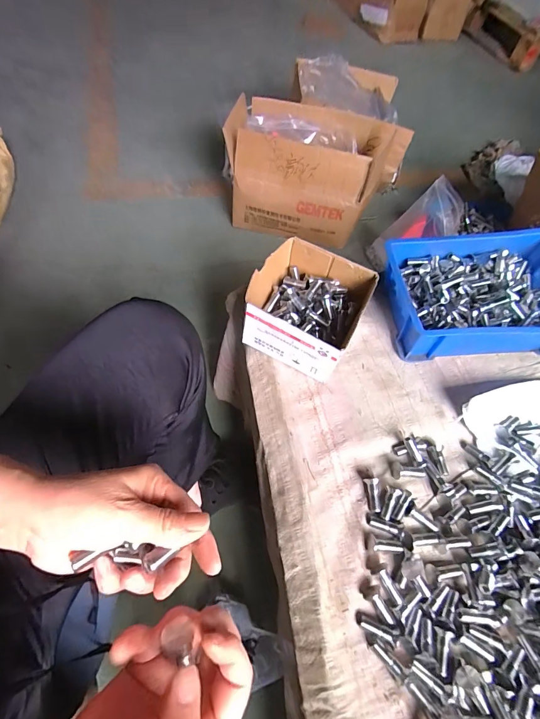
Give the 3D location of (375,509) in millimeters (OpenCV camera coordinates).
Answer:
(116, 164, 394)

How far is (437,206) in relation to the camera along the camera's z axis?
919 mm

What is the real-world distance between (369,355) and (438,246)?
19.8 cm

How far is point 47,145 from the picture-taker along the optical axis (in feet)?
4.235

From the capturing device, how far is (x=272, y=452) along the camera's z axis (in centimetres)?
43.5

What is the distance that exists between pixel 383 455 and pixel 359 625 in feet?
0.575

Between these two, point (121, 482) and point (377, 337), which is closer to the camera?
point (121, 482)

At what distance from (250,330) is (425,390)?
25.0cm

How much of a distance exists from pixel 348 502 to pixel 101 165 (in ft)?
4.507

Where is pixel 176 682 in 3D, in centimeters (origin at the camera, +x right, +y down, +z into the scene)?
(-4.9, 16.9, 18.8)

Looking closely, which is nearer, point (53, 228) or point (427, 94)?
point (53, 228)

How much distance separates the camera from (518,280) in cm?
53.5

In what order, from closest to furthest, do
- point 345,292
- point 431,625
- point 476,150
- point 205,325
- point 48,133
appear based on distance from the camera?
point 431,625, point 345,292, point 205,325, point 48,133, point 476,150

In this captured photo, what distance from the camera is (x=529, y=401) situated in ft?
1.602

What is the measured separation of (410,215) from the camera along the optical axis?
3.079 ft

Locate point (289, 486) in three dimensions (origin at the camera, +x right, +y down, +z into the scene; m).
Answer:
(0.022, 0.144, 0.407)

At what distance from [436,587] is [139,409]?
13.65 inches

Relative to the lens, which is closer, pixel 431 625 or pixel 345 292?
pixel 431 625

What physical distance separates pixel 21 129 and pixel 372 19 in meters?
2.027

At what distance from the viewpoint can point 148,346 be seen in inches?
14.21

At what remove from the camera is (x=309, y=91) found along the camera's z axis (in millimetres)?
1197

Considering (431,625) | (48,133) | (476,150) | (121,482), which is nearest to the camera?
(121,482)

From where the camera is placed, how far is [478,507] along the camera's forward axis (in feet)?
1.341
